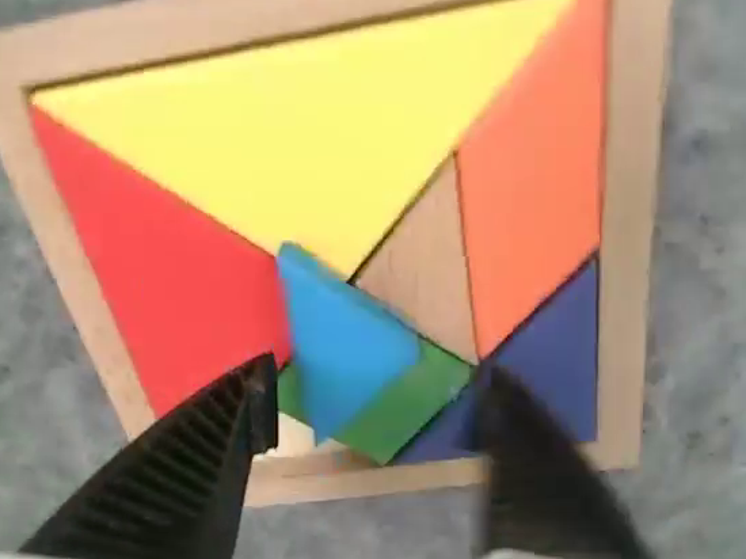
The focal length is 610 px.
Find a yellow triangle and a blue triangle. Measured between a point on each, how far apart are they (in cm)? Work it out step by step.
Yellow triangle: pixel (304, 141), depth ~ 12.4 cm
Blue triangle: pixel (351, 346), depth ~ 14.1 cm
Gap in the image plane ~ 4.5 cm
Depth gap = 14.1 - 12.4 = 1.7 cm
Total distance = sqrt(gap in the image plane**2 + depth gap**2) = sqrt(4.5**2 + 1.7**2) = 4.8 cm
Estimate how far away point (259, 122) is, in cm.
12.3
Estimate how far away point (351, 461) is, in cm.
17.3
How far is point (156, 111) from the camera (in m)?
0.122
